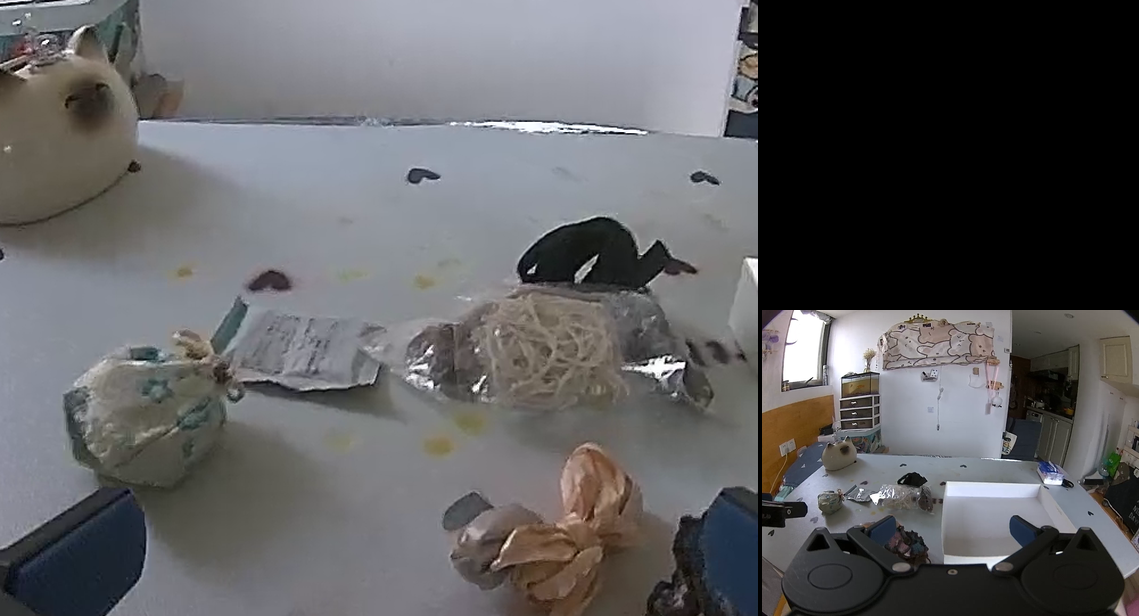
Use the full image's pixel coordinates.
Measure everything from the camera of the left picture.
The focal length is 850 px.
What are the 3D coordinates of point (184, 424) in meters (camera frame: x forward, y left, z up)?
(0.388, 0.091, -0.054)

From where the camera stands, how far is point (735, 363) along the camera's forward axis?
504 millimetres

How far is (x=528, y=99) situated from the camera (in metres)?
1.594

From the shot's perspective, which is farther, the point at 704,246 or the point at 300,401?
the point at 704,246

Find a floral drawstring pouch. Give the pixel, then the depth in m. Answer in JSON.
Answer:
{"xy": [148, 416], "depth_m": 0.385}

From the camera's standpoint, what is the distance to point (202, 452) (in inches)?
16.14

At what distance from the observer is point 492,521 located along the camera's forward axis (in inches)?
13.63

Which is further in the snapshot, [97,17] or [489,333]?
[97,17]

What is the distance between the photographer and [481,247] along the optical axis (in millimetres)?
610

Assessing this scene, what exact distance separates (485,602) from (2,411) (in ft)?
0.933

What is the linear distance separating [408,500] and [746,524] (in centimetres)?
29.5

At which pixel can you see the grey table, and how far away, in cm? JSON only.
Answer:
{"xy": [313, 217], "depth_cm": 64.2}

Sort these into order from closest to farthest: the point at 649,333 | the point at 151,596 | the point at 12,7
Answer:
the point at 151,596 → the point at 649,333 → the point at 12,7

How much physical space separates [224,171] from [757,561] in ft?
2.079

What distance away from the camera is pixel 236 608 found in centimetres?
35.0

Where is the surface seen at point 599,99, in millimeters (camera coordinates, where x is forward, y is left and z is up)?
(1594, -429, 411)

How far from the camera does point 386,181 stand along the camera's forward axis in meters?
0.696

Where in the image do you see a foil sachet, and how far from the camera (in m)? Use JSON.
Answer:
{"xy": [307, 348], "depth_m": 0.495}

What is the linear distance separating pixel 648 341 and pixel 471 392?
10.3 cm

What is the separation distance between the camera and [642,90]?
158.5 cm
